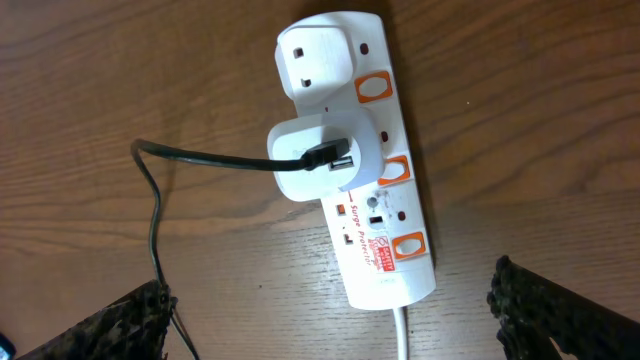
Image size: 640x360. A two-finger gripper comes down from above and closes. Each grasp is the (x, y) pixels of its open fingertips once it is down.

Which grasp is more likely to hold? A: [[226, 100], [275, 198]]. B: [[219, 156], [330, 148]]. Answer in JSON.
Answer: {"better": "A", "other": "finger_hits_object"}

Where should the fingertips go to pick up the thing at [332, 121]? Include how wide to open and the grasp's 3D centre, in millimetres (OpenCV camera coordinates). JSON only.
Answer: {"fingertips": [[246, 115], [260, 182]], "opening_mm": 33, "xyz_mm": [-31, -14, 158]}

